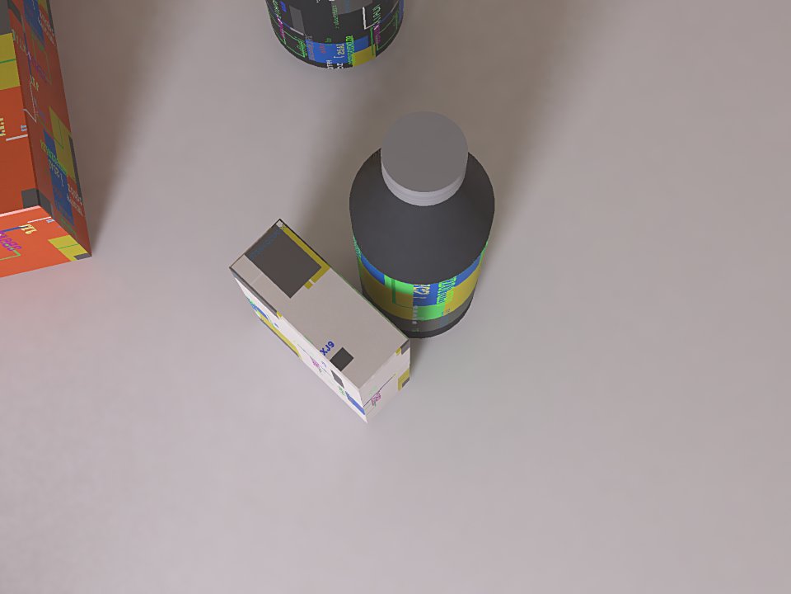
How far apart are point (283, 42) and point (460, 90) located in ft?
0.318

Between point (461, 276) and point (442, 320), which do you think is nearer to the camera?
point (461, 276)

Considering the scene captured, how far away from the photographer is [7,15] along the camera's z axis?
1.481ft

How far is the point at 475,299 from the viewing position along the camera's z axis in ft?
1.607

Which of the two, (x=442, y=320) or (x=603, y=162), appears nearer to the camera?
(x=442, y=320)

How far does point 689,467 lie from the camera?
1.533 feet

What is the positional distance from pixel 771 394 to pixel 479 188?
20.7 cm

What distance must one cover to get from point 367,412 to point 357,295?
0.072 metres

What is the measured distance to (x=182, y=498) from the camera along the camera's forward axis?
466mm

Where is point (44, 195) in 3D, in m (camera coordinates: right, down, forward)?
(-0.158, -0.046, 0.436)

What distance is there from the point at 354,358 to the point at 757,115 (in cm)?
27.2

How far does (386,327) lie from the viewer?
391 millimetres

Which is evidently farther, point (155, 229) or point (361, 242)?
point (155, 229)

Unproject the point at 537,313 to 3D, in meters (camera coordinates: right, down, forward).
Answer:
(0.071, 0.008, 0.488)

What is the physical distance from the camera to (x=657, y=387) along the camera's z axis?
477mm

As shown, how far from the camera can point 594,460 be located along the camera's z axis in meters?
0.468

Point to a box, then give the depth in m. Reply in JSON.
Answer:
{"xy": [324, 320], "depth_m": 0.392}

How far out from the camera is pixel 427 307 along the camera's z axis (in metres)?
0.425
